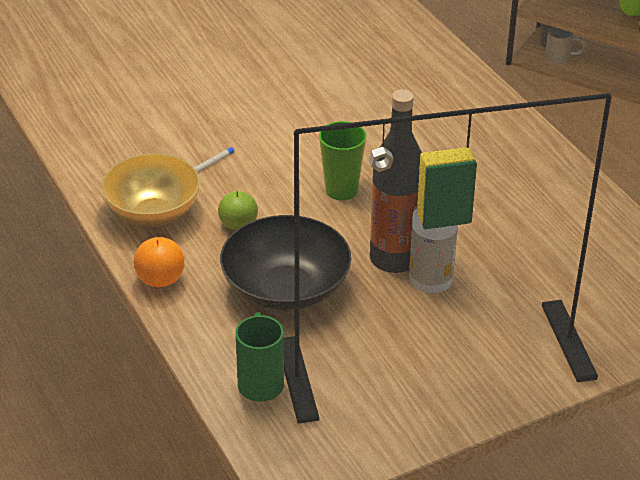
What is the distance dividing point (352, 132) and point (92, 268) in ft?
3.63

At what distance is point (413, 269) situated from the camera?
86.51 inches

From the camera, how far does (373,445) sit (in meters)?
1.98

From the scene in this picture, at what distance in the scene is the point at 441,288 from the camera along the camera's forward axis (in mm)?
2204

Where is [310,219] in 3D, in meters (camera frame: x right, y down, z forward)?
(-0.014, -0.031, 2.247)

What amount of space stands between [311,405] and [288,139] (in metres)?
0.62

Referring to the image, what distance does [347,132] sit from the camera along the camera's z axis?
2.35 meters

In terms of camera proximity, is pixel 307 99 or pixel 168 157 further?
pixel 307 99

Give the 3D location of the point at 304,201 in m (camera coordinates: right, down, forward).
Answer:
(-0.025, -0.062, 2.369)

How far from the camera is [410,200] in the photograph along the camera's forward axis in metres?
2.15

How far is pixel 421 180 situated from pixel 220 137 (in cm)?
71.3

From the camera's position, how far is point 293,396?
202.6 cm

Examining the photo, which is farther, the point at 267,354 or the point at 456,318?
the point at 456,318

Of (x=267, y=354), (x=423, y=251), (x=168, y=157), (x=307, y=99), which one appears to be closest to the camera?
(x=267, y=354)

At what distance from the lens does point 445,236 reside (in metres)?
2.14

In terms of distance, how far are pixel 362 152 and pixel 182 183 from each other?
0.29m

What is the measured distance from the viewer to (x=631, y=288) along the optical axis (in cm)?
221.7

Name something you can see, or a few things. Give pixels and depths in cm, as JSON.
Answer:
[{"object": "pen", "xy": [214, 159], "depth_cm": 243.6}, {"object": "sponge", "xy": [446, 188], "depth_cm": 184.5}]
